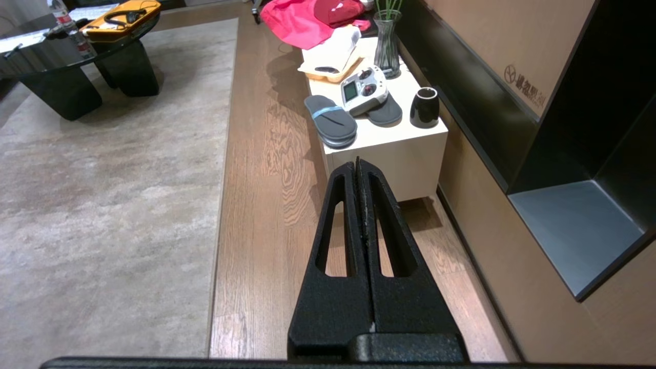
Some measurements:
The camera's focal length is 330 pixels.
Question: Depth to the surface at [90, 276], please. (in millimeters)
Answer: That's 1240 mm.

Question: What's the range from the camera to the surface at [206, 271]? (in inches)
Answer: Looks like 47.3 in.

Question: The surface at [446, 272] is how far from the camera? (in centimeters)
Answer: Depth: 110.8 cm.

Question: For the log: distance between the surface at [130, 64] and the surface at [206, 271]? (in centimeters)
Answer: Roughly 145.6 cm in a straight line.

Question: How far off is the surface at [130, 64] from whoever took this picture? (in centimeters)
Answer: The surface at [130, 64] sits about 194.9 cm away.

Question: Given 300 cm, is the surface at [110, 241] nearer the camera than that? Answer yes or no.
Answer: Yes

